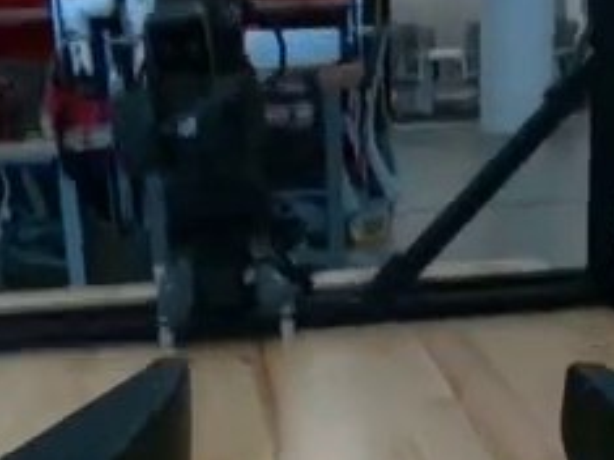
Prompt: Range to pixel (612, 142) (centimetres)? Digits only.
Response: 77.4

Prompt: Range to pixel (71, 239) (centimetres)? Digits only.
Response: 357.4

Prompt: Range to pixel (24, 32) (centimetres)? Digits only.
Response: 372.6

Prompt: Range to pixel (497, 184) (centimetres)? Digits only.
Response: 76.6

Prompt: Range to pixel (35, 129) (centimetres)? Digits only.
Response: 354.9

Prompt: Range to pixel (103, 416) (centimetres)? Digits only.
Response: 8.5

